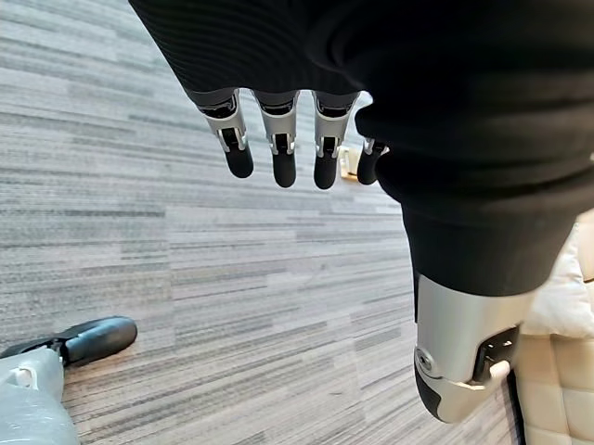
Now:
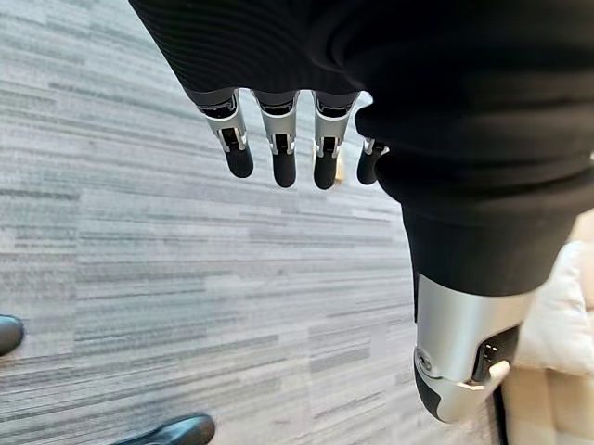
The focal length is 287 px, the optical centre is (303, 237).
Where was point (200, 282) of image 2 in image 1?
[262, 279]
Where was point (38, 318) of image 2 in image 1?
[146, 318]
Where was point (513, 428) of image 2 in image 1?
[525, 391]
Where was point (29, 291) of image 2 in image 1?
[136, 296]
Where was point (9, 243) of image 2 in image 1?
[117, 256]
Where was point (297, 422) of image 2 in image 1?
[349, 394]
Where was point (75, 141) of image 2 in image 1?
[156, 165]
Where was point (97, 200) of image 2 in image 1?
[179, 215]
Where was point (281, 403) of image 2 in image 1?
[335, 379]
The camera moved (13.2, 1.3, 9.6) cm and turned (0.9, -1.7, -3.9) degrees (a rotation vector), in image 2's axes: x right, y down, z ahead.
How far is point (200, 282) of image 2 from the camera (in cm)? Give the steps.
Same point in image 1: (262, 279)
Lens distortion: small
With the camera's turn undone = (262, 279) rotated by (-0.9, 1.7, 3.9) degrees = (268, 281)
Shift in x = 268 − 200 = 68 px
Pixels from centre = 268 − 303 = -35 px
Depth = (focal length × move right − pixels from centre × move ahead) / shift = (287 × 13.2 − (-35) × 9.6) / 68 = (3788.4 − (-336)) / 68 = 4124.4 / 68 = 60.7 cm
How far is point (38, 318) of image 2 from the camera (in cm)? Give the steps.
Same point in image 1: (146, 318)
Lens distortion: small
With the camera's turn undone = (146, 318) rotated by (-0.9, 1.7, 3.9) degrees = (151, 311)
Shift in x = 151 − 38 = 113 px
Pixels from centre = 151 − 303 = -152 px
Depth = (focal length × move right − pixels from centre × move ahead) / shift = (287 × 13.2 − (-152) × 9.6) / 113 = (3788.4 − (-1459.2)) / 113 = 5247.6 / 113 = 46.4 cm
